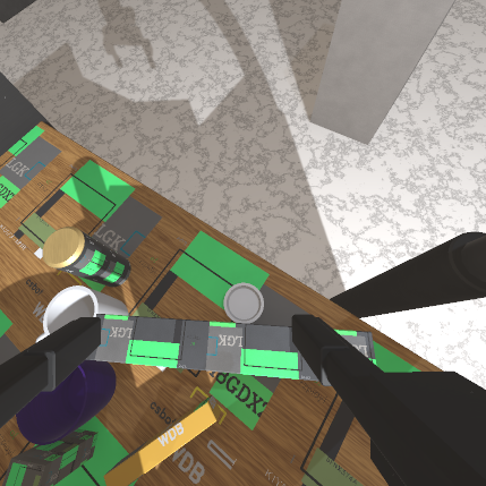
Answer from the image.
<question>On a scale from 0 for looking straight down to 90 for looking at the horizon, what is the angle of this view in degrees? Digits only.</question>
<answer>20</answer>
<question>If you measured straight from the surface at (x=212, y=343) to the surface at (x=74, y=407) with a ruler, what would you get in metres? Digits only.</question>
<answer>0.272</answer>
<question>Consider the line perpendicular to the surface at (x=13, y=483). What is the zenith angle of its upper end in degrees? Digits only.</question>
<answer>0</answer>
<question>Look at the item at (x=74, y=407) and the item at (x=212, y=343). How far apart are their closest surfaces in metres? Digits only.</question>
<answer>0.048</answer>
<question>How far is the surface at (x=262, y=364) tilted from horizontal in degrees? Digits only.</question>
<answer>0</answer>
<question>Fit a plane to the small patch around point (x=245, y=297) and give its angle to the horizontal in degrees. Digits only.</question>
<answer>0</answer>
